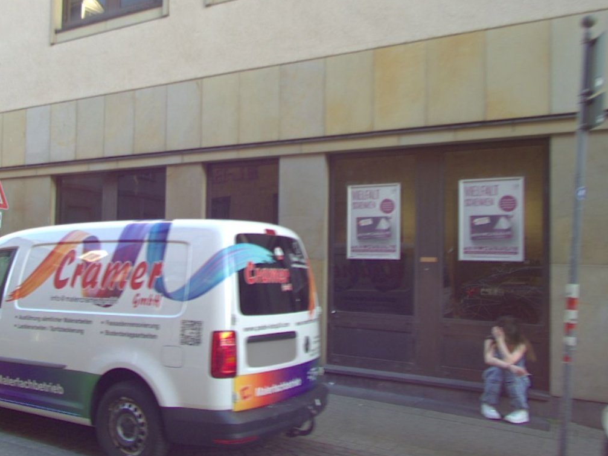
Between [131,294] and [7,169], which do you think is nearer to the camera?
[131,294]

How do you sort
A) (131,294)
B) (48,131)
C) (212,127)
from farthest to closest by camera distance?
(48,131), (212,127), (131,294)

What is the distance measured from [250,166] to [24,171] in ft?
14.0

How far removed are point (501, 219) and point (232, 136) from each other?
342 centimetres

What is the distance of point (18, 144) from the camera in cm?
971

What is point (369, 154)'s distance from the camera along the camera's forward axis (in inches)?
291

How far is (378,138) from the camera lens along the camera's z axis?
7.18 m

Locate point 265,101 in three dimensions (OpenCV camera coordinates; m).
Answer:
(-0.52, -1.59, 7.85)

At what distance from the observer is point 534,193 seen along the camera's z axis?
669cm

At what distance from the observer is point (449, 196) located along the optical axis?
23.2 ft

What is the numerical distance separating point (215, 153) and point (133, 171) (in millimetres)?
1587

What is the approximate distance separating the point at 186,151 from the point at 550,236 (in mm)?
4584

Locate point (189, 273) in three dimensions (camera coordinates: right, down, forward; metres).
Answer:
(-0.79, 0.31, 4.07)

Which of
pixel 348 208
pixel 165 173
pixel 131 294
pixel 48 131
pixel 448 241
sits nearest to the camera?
pixel 131 294

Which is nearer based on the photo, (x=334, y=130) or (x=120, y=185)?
(x=334, y=130)

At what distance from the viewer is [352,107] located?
737cm

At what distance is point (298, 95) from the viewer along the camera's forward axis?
7.67 metres

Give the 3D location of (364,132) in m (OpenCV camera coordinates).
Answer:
(0.68, -1.09, 7.34)

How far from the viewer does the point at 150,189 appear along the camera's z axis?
8.84 meters

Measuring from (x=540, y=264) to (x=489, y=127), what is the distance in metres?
1.46

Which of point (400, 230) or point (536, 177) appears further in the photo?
point (400, 230)

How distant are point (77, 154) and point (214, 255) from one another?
6059 millimetres

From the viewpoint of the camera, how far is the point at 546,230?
672 centimetres
